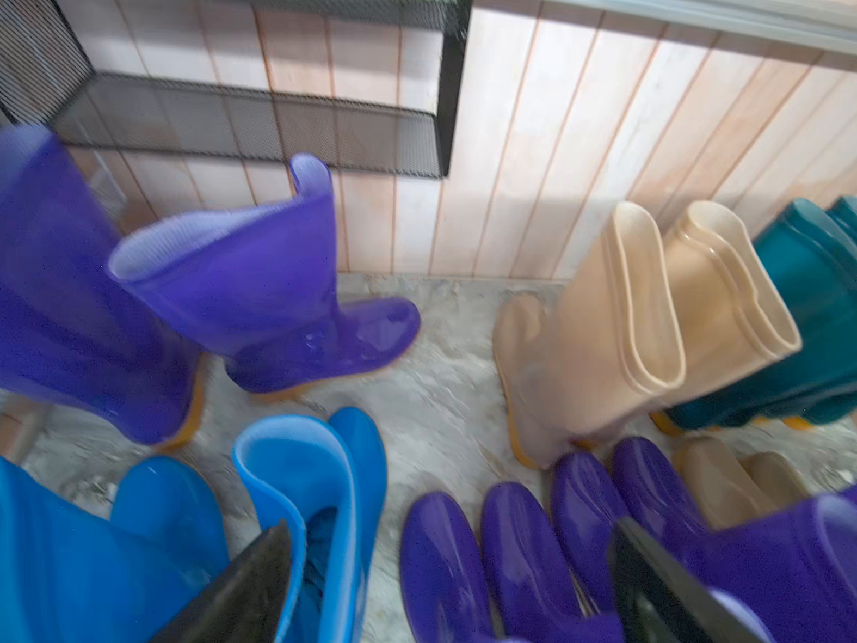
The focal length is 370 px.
Question: Is the purple rain boot at (525, 567) higher or lower than the gripper's aim point in the wrist camera, and by what distance? Use centimetres. Tell me briefly.
Answer: 25.5 cm down relative to the gripper axis.

Question: Sideways adjustment for the purple rain boot at (525, 567)? Use centimetres. Tell me briefly.
Answer: Approximately 7.2 cm right.

Question: how far till the fingertips are even with the purple rain boot at (525, 567)
Use centimetres. Tell me briefly.
Answer: Something like 15.0 cm.

